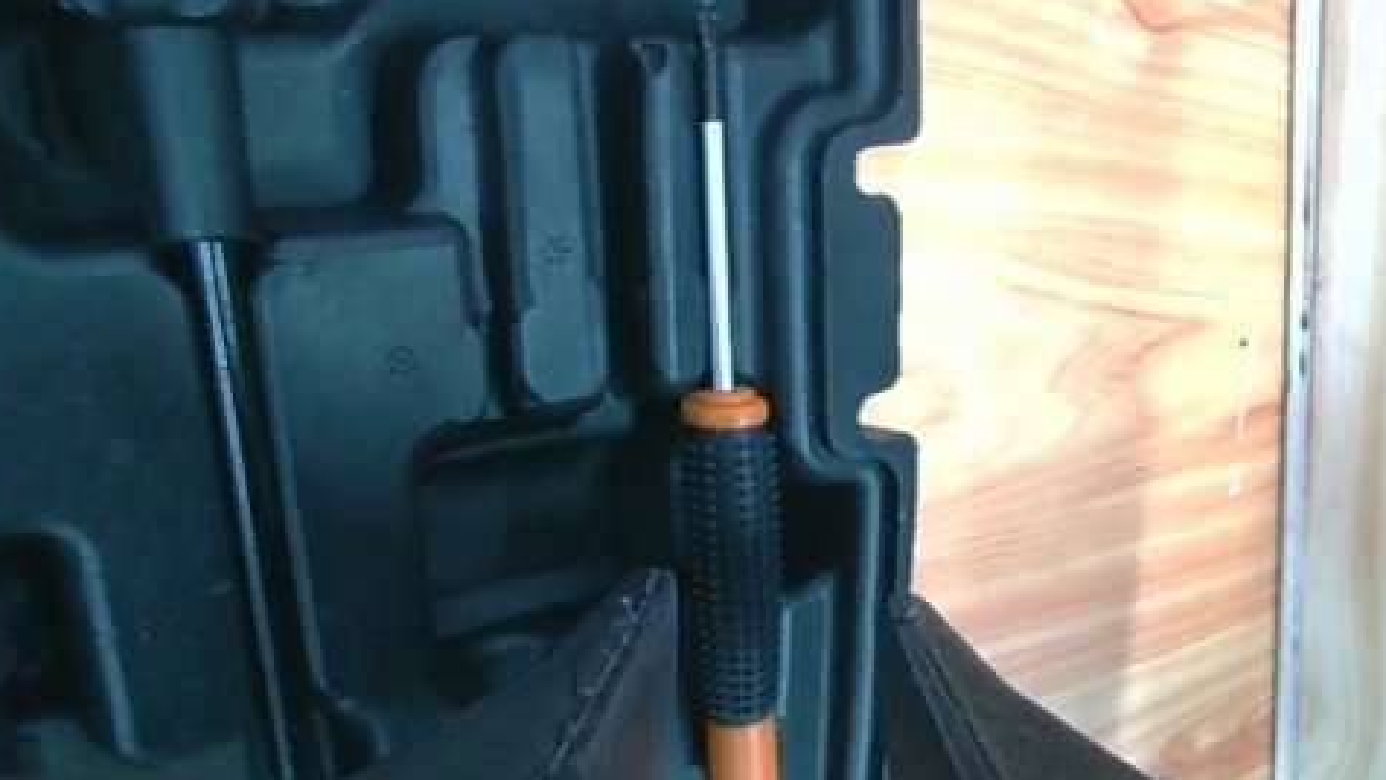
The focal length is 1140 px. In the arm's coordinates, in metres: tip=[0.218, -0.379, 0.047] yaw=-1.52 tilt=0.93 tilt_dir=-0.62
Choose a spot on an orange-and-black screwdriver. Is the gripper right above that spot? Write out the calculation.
Orange-and-black screwdriver: pixel (732, 551)
Where the gripper would land: (743, 601)
Error right in the image ≈ -0.002 m
Error up in the image ≈ 0.007 m
Image right, in the arm's axes = (cos(yaw), sin(yaw)) = (cos(-1.52), sin(-1.52)) = (0.051, -0.999)
Image up, in the arm's axes = (-sin(yaw), cos(yaw)) = (0.999, 0.051)
Move = error right × image right + error up × image up = -0.002 × (0.051, -0.999) + 0.007 × (0.999, 0.051) = (0.007, 0.002) m
Target = tip + move = (0.218, -0.379) + (0.007, 0.002) = (0.225, -0.377) m
Distance to move = √(0.007² + 0.002²) = 0.007 m
Lined up (within 0.02 m)? 0.007 < 0.02, so yes
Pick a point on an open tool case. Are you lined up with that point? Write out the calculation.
Open tool case: pixel (414, 144)
Where the gripper would land: (743, 601)
Error right in the image ≈ -0.041 m
Error up in the image ≈ 0.057 m
Image right, in the arm's axes = (cos(yaw), sin(yaw)) = (cos(-1.52), sin(-1.52)) = (0.051, -0.999)
Image up, in the arm's axes = (-sin(yaw), cos(yaw)) = (0.999, 0.051)
Move = error right × image right + error up × image up = -0.041 × (0.051, -0.999) + 0.057 × (0.999, 0.051) = (0.055, 0.044) m
Target = tip + move = (0.218, -0.379) + (0.055, 0.044) = (0.273, -0.335) m
Distance to move = √(0.055² + 0.044²) = 0.070 m
Lined up (within 0.02 m)? 0.070 ≥ 0.02, so no
